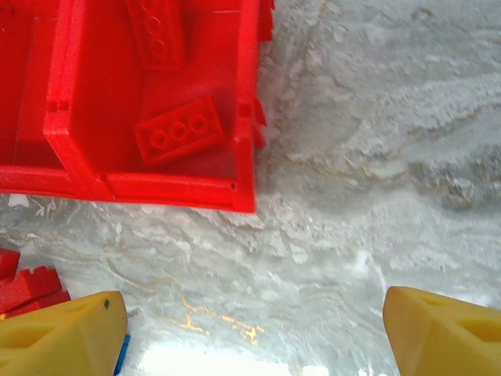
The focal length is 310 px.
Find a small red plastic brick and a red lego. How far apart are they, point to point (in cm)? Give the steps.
Small red plastic brick: at (185, 131), depth ≈ 22.9 cm
Red lego: at (28, 286), depth ≈ 23.4 cm
Offset in the image plane ≈ 17.0 cm
Depth offset = 23.4 - 22.9 = 0.5 cm
Straight-line distance = √(offset in the image plane² + depth offset²) = √(17.0² + 0.5²) = 17.0 cm
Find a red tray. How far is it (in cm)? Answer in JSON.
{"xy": [96, 70], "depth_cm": 20.2}
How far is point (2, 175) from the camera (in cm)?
23.0
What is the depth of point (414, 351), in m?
0.08
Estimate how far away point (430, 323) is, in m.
0.07
